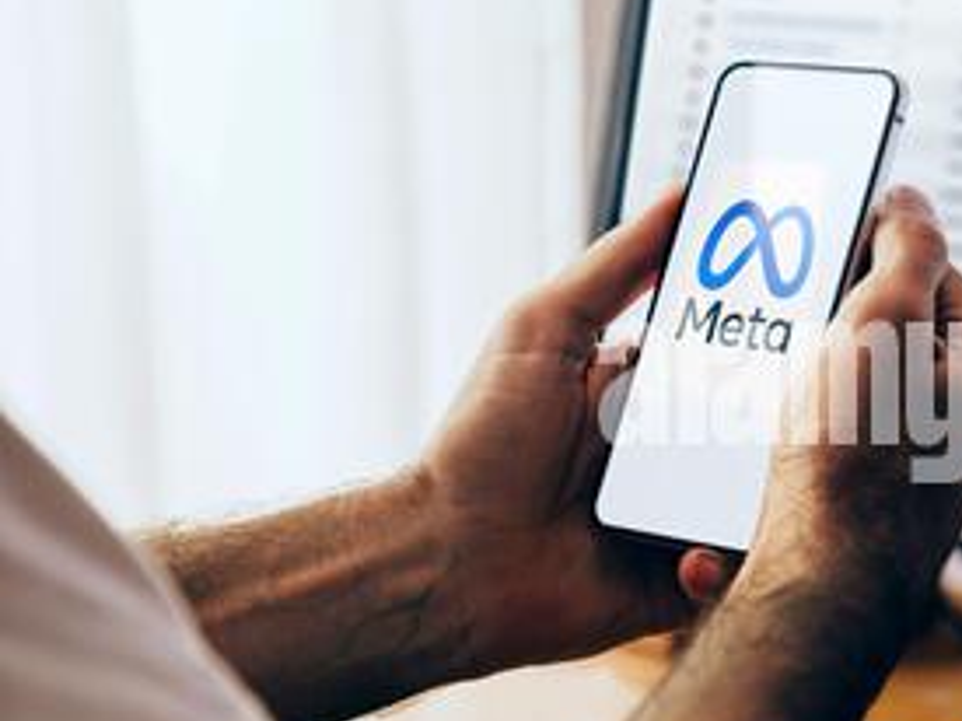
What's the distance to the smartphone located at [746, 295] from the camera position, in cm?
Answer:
Maybe 124.0 centimeters.
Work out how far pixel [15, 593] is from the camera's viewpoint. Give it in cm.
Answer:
The depth is 92.1 centimeters.
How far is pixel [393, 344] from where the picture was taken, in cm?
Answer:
It's roughly 169.4 centimeters from the lens.
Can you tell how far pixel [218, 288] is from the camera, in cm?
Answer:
Approximately 160.4 centimeters.
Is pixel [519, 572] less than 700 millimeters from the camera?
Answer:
No.
